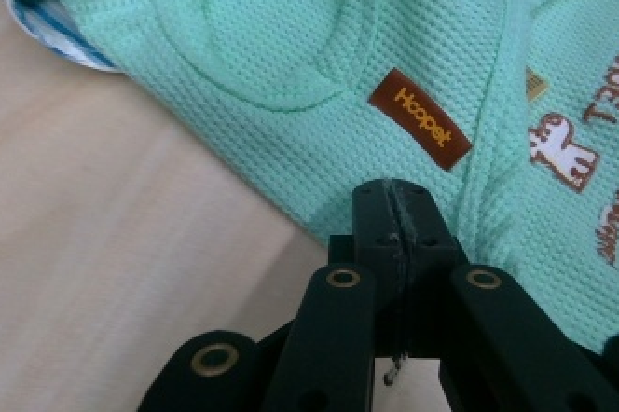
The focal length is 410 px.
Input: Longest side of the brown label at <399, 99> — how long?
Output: 1.3 in.
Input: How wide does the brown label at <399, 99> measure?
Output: 0.4 in.
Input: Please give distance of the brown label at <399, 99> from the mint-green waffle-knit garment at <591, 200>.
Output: 2.6 in.
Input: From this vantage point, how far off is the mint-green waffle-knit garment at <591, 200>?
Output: 4.8 in.
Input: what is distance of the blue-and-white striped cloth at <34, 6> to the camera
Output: 4.8 in.
